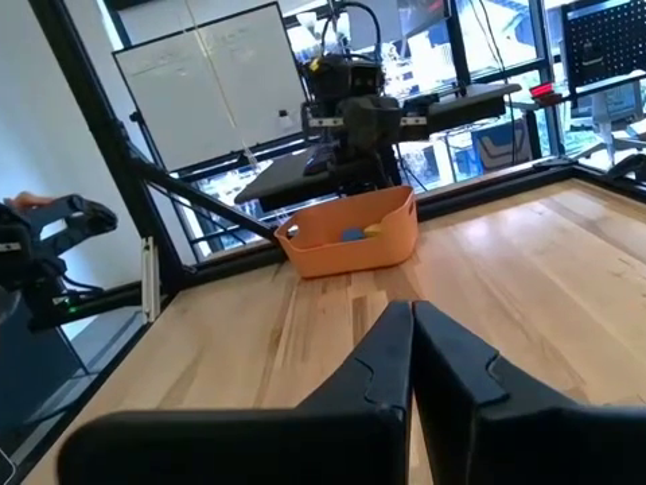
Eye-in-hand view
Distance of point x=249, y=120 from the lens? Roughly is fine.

approx. 337 centimeters

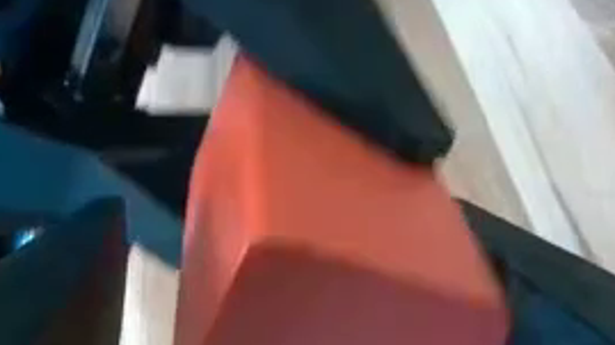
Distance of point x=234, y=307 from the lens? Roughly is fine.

approx. 8 centimeters

